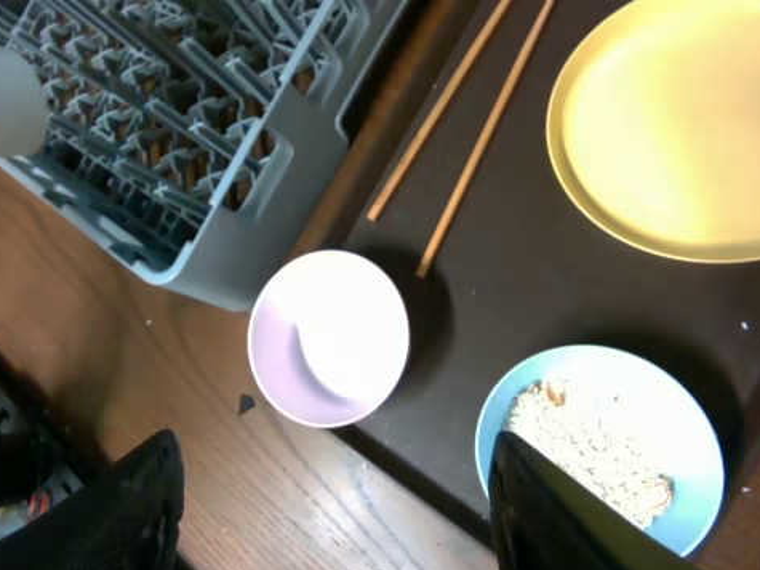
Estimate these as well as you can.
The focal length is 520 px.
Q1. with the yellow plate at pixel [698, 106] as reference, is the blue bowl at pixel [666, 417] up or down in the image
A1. down

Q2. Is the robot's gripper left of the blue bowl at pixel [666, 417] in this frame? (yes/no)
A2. Yes.

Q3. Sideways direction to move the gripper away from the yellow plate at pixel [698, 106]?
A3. left

